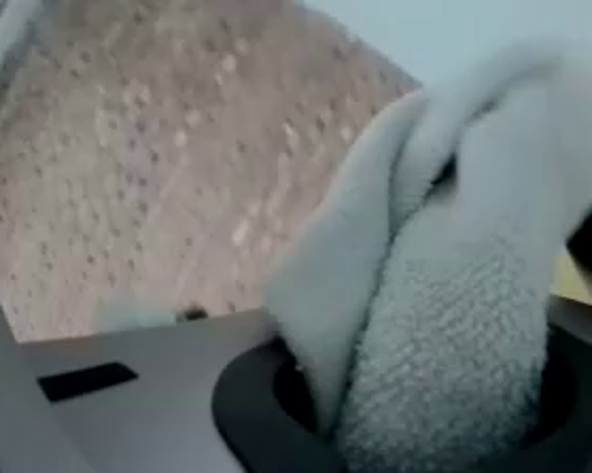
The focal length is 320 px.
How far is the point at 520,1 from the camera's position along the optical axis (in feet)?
1.345

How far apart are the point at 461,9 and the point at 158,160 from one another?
3.905ft

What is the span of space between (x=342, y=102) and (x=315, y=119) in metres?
0.135

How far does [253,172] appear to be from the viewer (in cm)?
128.9

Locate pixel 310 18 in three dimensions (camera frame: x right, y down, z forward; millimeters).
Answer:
(-1, -792, 1044)

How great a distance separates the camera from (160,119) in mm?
1268

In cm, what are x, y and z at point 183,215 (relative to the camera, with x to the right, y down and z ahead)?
(-42.5, -6.5, 131.4)

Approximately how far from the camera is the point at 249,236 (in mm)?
1323

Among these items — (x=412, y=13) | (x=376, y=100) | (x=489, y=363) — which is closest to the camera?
(x=489, y=363)

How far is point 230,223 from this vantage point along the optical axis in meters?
1.317

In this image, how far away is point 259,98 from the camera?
1247 mm

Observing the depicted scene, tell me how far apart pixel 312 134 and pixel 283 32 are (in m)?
0.446

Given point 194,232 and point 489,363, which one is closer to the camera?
point 489,363

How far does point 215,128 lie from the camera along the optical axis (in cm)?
126.7

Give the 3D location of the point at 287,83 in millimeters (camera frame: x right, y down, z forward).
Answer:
(-65, -594, 1237)

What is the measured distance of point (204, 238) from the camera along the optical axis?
1328 millimetres

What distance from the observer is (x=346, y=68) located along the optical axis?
3.862 ft

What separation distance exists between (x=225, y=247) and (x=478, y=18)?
45.83 inches

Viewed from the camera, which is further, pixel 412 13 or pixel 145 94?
pixel 145 94

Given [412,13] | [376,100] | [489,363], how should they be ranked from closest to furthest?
[489,363], [412,13], [376,100]

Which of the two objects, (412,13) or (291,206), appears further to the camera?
(291,206)

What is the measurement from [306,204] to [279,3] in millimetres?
807

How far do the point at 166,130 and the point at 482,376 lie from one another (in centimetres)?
139.1
